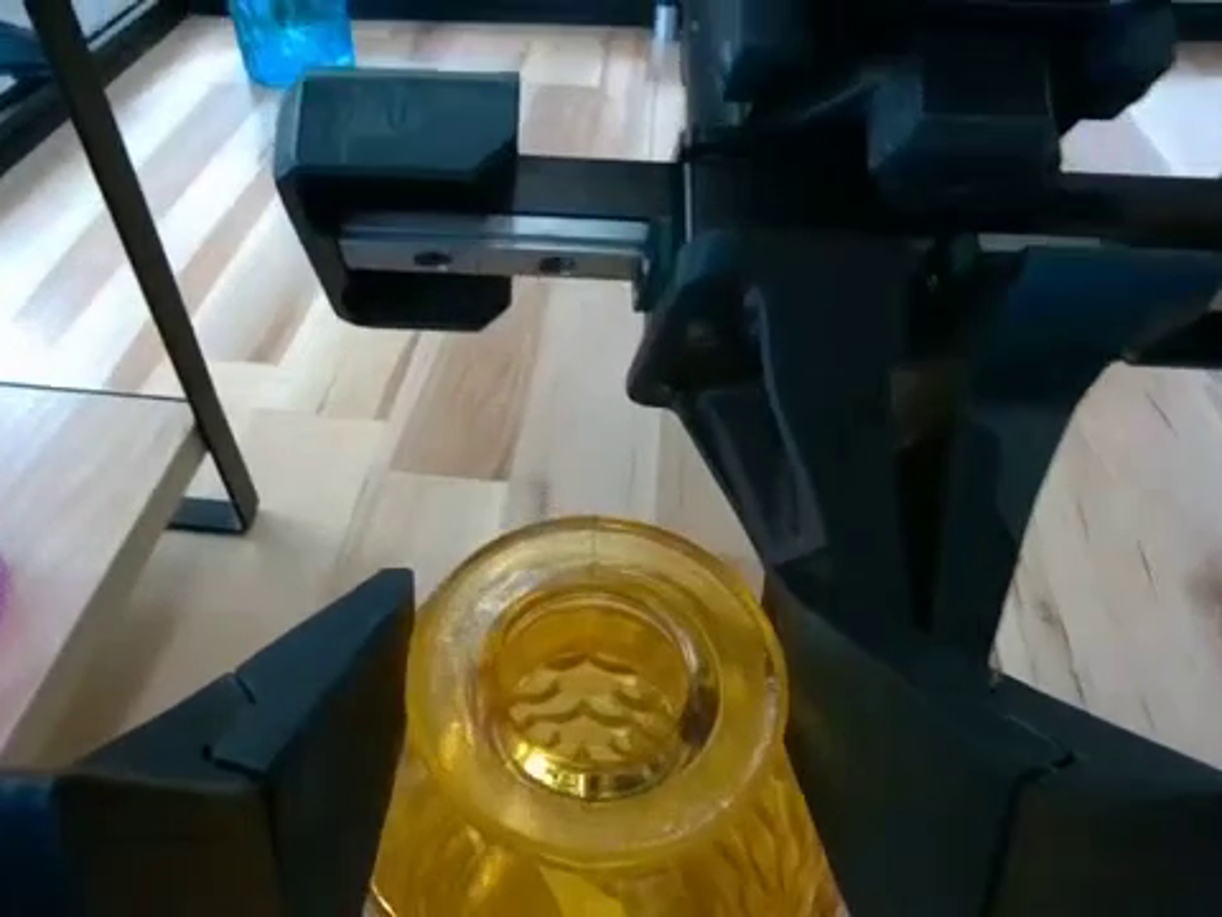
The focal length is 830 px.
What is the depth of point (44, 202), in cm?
38.0
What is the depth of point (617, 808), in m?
0.089
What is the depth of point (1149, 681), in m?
0.201
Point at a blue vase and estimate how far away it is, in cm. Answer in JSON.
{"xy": [278, 47], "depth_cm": 44.6}
